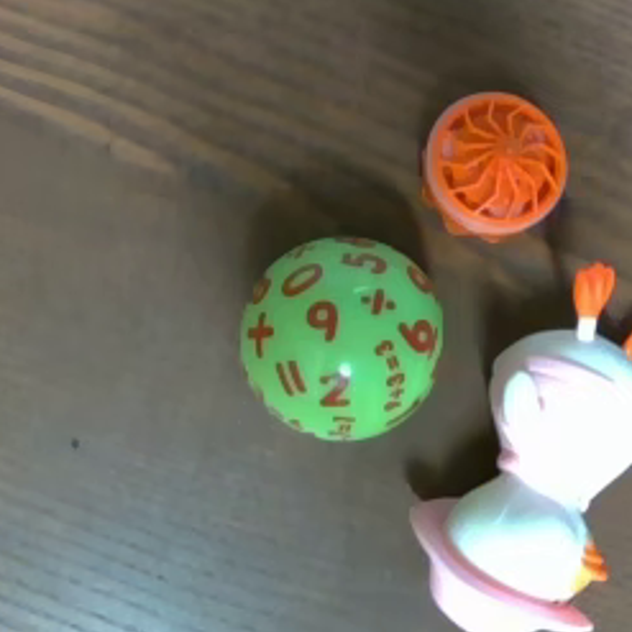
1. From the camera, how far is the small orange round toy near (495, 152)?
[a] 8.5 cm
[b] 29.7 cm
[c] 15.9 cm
[b] 29.7 cm
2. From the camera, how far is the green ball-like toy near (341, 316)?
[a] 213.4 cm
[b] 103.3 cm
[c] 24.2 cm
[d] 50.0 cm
[c] 24.2 cm
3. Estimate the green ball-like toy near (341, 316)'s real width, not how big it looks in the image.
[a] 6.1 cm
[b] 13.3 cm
[a] 6.1 cm
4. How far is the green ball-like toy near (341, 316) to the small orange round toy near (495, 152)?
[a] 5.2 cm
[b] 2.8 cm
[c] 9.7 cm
[c] 9.7 cm
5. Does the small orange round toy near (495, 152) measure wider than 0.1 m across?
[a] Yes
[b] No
[b] No
